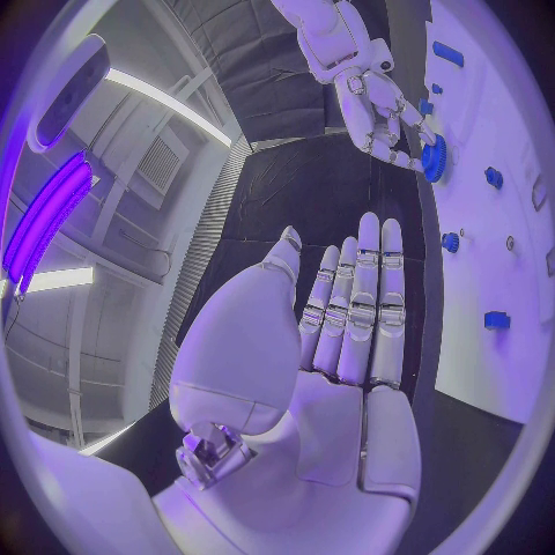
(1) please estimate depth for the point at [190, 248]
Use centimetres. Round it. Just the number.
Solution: 146
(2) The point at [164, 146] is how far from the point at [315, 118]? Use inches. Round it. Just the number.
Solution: 72
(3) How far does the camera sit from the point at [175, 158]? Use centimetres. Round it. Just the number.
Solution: 156
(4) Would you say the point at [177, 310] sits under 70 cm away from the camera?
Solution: no
